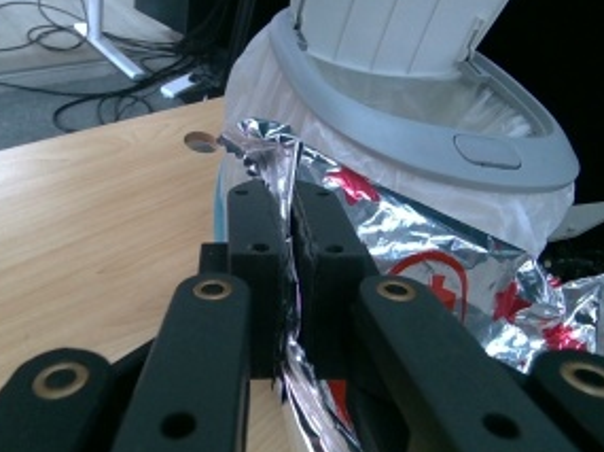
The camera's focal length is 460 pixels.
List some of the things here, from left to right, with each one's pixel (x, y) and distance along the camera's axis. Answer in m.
black cable: [123, 105]; 1.739 m
black cable: [128, 43]; 2.102 m
black cable: [181, 64]; 2.018 m

